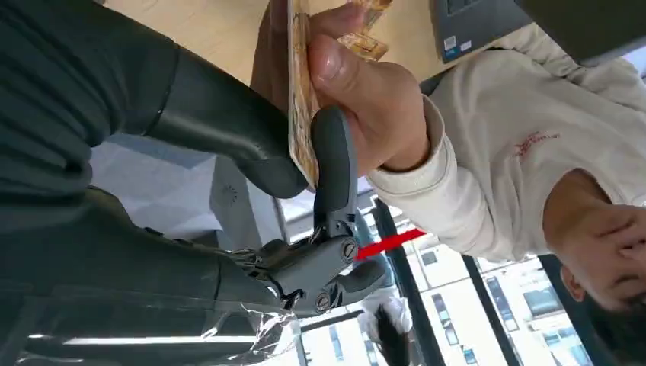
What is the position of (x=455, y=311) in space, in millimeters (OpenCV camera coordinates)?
(1430, 1371, 3564)

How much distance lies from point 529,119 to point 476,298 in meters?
3.475

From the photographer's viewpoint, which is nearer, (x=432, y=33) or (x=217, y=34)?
(x=217, y=34)

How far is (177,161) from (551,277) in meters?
3.574

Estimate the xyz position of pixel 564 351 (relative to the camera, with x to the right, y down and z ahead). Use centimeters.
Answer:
(226.5, 156.8, 307.1)

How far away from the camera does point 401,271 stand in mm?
3914

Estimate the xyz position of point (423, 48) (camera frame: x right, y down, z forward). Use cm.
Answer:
(15.7, -21.5, 51.3)

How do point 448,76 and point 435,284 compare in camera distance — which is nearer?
point 448,76

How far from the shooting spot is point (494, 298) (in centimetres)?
343.1

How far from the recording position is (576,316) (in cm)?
309.8

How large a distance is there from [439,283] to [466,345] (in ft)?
2.191

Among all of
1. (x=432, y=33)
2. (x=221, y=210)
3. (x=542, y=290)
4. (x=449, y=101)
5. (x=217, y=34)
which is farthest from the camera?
(x=542, y=290)

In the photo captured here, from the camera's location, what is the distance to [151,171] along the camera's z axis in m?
2.087

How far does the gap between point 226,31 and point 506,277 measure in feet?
12.663

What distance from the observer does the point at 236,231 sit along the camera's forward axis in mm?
1362

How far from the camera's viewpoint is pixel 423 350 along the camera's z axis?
354.7cm

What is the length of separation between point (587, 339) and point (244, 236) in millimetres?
3461

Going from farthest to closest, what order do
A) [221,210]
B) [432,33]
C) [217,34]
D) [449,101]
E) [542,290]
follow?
[542,290]
[221,210]
[449,101]
[432,33]
[217,34]

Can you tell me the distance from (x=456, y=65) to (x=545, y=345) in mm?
3621

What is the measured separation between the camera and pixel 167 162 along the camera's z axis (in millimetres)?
2030

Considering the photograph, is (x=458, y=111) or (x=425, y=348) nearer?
(x=458, y=111)

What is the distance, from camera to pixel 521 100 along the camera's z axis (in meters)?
0.592

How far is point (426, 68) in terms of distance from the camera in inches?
22.33
